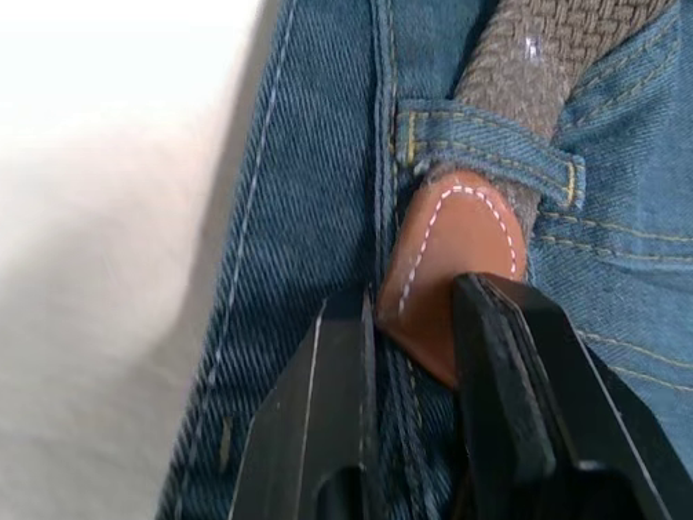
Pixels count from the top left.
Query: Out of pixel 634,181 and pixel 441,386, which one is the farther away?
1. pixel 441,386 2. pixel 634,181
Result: 2
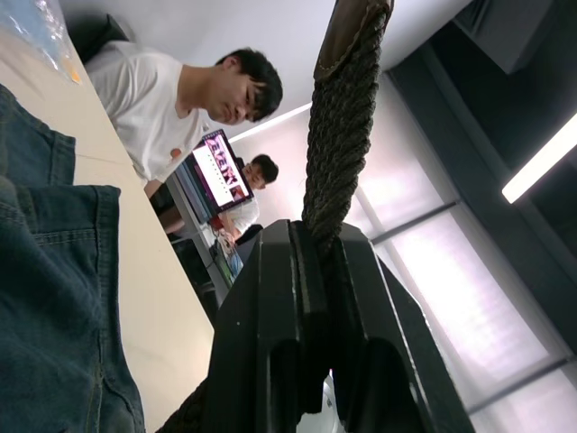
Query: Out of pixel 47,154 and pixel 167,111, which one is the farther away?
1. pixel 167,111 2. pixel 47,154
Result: 1
